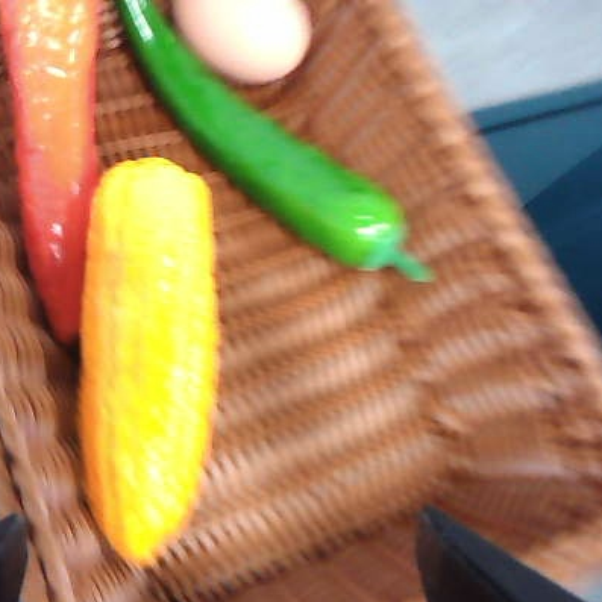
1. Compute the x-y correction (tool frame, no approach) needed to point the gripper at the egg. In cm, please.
Go 0.7 cm to the right and 9.8 cm up.
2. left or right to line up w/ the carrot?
Left, judging by the image.
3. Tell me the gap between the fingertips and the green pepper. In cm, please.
Looks like 19.2 cm.
